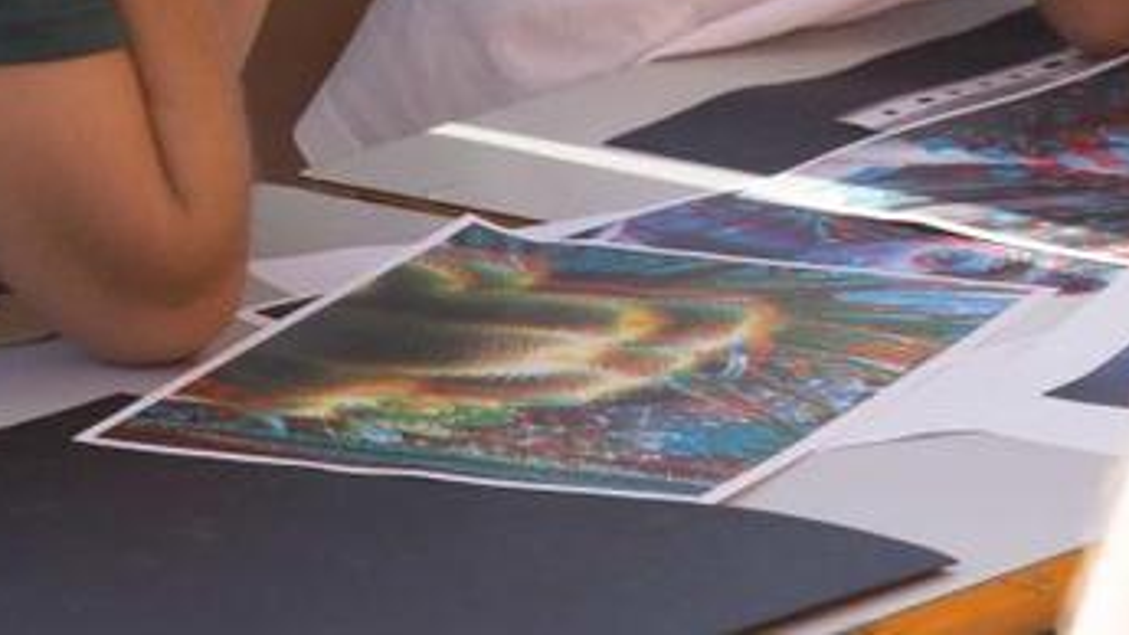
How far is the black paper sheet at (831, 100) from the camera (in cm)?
517.3
